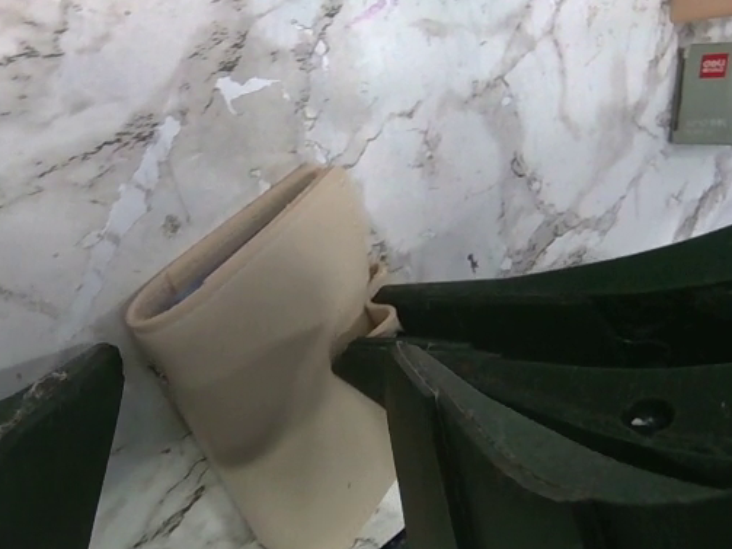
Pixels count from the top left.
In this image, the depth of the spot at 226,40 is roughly 0.157 m.
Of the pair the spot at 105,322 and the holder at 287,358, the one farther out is the holder at 287,358.
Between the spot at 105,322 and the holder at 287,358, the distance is 0.049 m.
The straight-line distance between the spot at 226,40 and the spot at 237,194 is 0.039 m.
